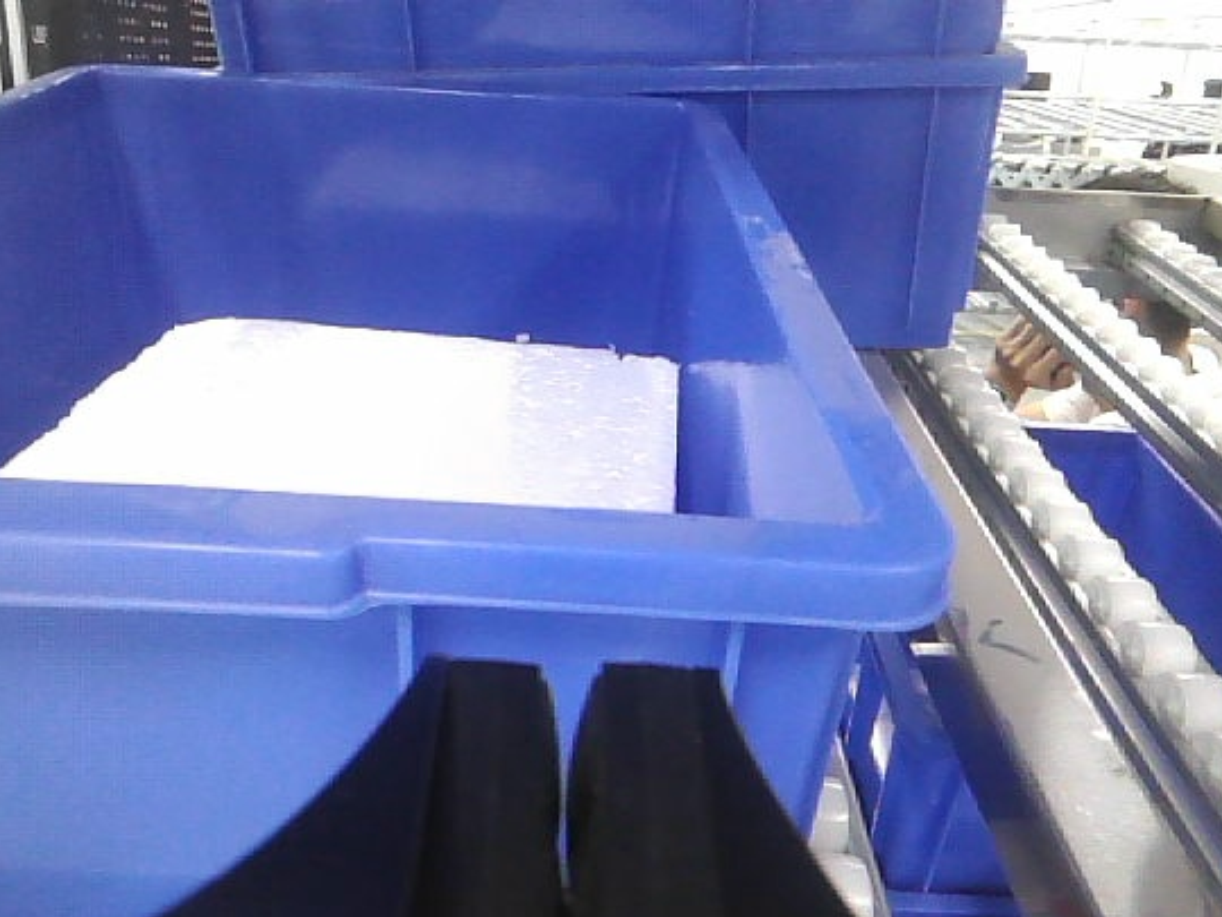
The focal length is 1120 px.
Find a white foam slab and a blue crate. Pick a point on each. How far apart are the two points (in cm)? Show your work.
White foam slab: pixel (358, 420), depth ≈ 45.6 cm
Blue crate: pixel (406, 564), depth ≈ 20.4 cm
Gap across the image ≈ 6.5 cm
Depth gap = 45.6 − 20.4 = 25.2 cm
Distance = √(gap across the image² + depth gap²) = √(6.5² + 25.2²) = 26.0 cm
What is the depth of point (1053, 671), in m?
0.413
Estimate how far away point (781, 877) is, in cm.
8.3
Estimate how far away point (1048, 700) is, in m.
0.397
